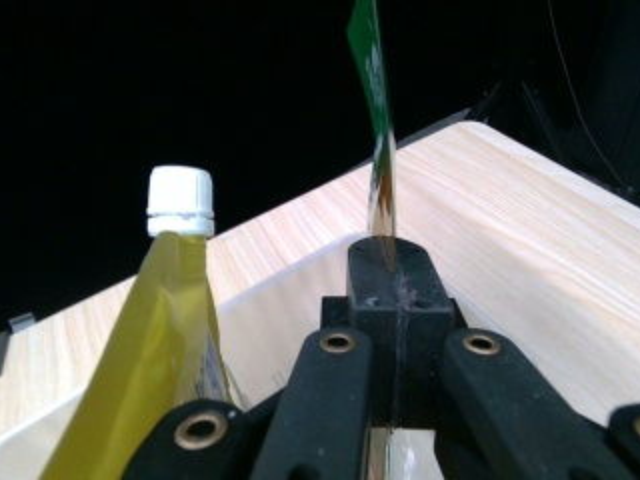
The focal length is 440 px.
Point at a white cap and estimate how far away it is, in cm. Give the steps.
Location: (183, 201)
Edge pixels: (180, 167), (180, 233)
Size in pixels = 233 - 167 = 66 px
Real size ≈ 2.1 cm
Distance from the camera = focal length * real size / size in pixels = 440 * 2.1 / 66 = 14.0 cm
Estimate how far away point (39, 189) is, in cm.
71.1
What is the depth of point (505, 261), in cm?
34.6
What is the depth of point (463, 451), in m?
0.067
